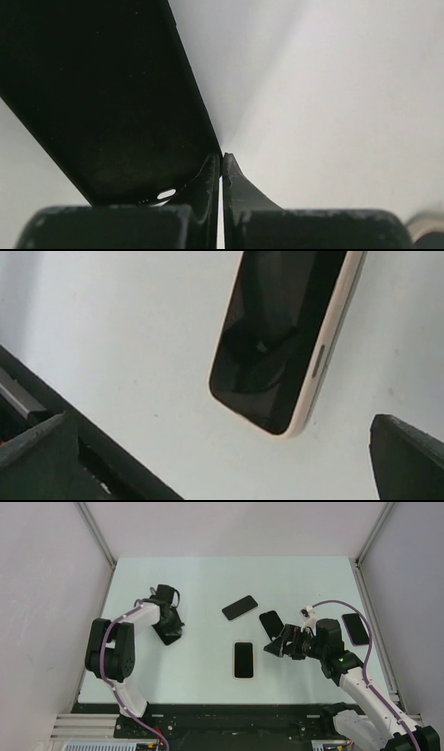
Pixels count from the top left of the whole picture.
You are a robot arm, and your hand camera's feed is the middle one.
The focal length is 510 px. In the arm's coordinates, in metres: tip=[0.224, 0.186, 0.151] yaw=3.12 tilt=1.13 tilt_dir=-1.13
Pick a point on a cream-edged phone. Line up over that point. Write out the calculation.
Cream-edged phone: pixel (294, 298)
Going straight down, the gripper lands at: (418, 409)
Gap right in the image ≈ -0.063 m
Gap up in the image ≈ 0.061 m
Image right, in the arm's axes = (cos(yaw), sin(yaw)) = (cos(3.12), sin(3.12)) = (-1.000, 0.022)
Image up, in the arm's axes = (-sin(yaw), cos(yaw)) = (-0.022, -1.000)
Move = gap right × image right + gap up × image up = -0.063 × (-1.000, 0.022) + 0.061 × (-0.022, -1.000) = (0.062, -0.062) m
Target = tip + move = (0.224, 0.186) + (0.062, -0.062) = (0.286, 0.124) m
Length of the move = √(0.062² + (-0.062)²) = 0.088 m
Lined up already (within 0.02 m)? 0.088 ≥ 0.02, so no
